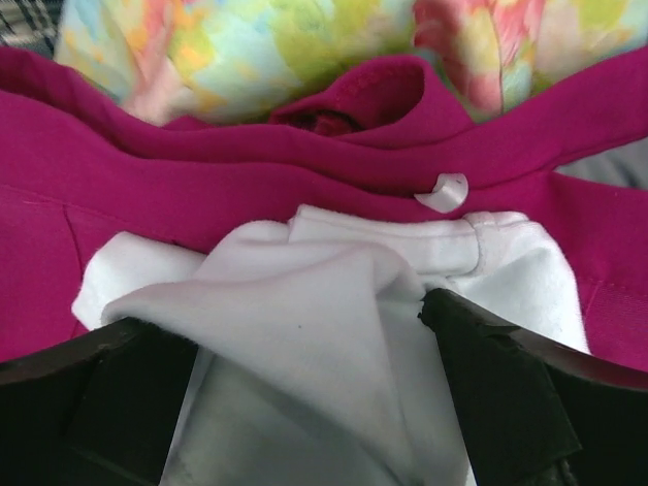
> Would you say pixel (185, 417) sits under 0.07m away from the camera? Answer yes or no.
no
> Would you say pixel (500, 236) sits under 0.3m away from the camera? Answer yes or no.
yes
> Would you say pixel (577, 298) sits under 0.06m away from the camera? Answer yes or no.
no
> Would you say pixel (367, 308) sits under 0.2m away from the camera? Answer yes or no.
yes
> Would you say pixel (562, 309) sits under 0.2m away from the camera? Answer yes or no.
yes
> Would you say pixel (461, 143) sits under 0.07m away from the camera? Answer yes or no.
no
